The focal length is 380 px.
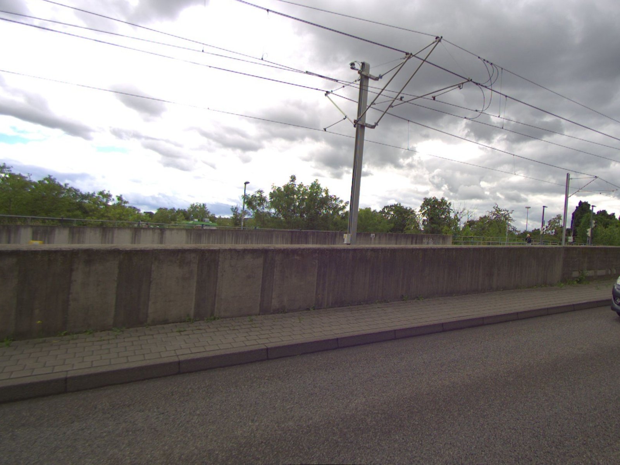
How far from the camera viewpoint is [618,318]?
6857 mm

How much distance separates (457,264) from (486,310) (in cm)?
171

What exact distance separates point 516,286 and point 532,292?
77 cm

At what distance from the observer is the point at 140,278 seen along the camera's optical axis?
16.9 ft

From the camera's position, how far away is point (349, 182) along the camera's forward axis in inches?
547

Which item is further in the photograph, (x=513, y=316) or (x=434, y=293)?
(x=434, y=293)

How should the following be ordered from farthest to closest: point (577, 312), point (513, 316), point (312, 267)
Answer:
point (577, 312) → point (513, 316) → point (312, 267)

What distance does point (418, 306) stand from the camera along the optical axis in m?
6.88

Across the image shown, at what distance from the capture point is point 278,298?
616 cm

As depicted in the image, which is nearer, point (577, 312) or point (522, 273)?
point (577, 312)

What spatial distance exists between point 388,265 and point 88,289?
489 centimetres

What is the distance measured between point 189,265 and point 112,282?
0.97 meters

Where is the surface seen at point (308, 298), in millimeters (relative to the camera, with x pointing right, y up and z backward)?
(-15, -1069, -6462)

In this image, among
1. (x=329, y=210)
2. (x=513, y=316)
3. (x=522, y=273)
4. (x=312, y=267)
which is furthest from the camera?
(x=329, y=210)

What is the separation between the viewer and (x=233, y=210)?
25088 millimetres

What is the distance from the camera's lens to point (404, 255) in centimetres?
751

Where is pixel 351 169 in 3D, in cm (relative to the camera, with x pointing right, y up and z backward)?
(155, 220, -1395)

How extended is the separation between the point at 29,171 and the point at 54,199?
418 centimetres

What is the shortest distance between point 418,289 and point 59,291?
608 cm

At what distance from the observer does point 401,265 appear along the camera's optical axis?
7.47 meters

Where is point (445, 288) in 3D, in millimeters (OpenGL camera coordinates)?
(2961, -1169, -8171)

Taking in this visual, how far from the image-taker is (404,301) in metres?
7.11
